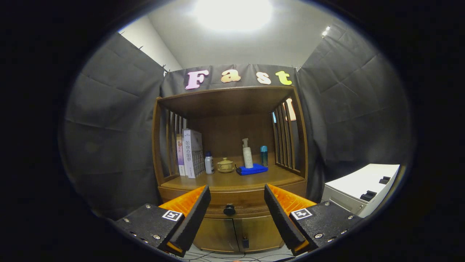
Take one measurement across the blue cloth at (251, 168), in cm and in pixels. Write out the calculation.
Real size ≈ 11.1 cm
Edge pixels: (241, 170), (264, 167)
Size in pixels = √((264 − 241)² + (170 − 167)²) = 23 px
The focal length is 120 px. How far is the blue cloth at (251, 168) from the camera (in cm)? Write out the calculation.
Depth = focal length × real size ÷ size in pixels = 120 × 11.1 ÷ 23 = 57.9 cm
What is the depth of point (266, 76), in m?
1.318
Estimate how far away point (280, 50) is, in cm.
158.2
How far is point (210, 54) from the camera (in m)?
1.822
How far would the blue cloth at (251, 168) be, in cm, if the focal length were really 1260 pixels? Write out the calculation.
Depth = focal length × real size ÷ size in pixels = 1260 × 11.1 ÷ 23 = 608.1 cm
